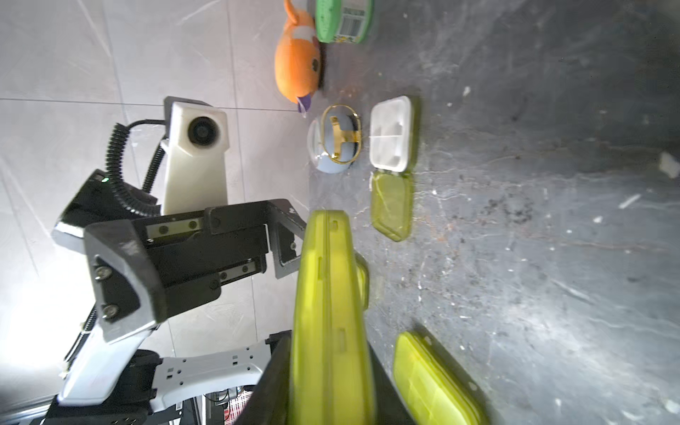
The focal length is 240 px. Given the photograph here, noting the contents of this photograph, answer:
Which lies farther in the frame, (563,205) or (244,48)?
(244,48)

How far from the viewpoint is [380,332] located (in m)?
0.34

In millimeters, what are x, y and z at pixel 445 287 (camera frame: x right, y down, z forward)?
(108, 63, 217)

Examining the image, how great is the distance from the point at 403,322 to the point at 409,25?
11.74 inches

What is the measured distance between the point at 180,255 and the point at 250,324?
719mm

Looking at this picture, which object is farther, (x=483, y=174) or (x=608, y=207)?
(x=483, y=174)

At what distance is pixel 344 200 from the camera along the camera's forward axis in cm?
42.8

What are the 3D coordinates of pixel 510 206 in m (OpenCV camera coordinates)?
(0.121, -0.004, 0.157)

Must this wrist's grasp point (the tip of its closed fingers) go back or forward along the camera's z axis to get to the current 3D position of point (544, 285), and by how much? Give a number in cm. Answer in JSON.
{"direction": "forward", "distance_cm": 4.7}

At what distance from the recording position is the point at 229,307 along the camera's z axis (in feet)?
2.50

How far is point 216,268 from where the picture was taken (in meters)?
0.20

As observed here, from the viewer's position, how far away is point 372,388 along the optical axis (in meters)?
0.07

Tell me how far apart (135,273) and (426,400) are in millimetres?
254

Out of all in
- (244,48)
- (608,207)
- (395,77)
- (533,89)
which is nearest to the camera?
(608,207)

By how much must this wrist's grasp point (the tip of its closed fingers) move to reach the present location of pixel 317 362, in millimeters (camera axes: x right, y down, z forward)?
(-4, -8, -23)

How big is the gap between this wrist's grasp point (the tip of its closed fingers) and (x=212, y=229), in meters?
0.13

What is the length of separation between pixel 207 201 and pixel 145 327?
0.09 m

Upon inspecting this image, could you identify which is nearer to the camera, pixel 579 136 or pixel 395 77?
pixel 579 136

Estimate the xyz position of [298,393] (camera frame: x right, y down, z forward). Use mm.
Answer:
(-8, 47, 67)

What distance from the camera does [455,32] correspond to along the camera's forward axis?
185mm

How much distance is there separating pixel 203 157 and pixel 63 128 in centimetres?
63.7

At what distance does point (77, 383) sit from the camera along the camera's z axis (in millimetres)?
300

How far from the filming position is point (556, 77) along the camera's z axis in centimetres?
12.9

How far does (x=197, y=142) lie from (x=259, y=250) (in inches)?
3.75

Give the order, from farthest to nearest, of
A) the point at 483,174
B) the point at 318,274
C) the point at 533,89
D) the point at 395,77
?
the point at 395,77, the point at 483,174, the point at 533,89, the point at 318,274

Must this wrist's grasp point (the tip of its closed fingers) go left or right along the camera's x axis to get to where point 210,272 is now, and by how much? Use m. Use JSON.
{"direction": "left", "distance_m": 0.095}

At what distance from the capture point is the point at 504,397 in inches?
6.77
